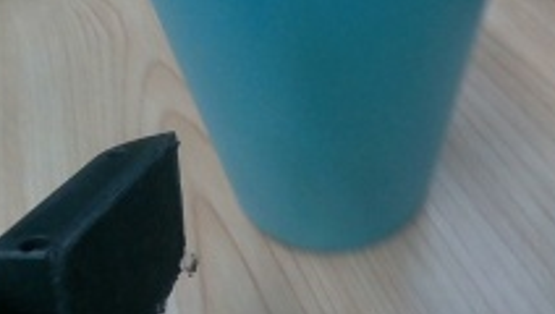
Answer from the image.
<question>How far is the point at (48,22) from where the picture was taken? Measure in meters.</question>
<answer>0.243 m</answer>
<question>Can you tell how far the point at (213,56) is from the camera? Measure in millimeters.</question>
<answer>106 mm</answer>
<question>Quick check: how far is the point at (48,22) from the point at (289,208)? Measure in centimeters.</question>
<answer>15.5 cm</answer>
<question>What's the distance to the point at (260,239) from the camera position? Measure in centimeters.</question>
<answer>16.3 cm</answer>
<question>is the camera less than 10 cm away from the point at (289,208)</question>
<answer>no</answer>
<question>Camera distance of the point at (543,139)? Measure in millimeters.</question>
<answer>174 mm</answer>
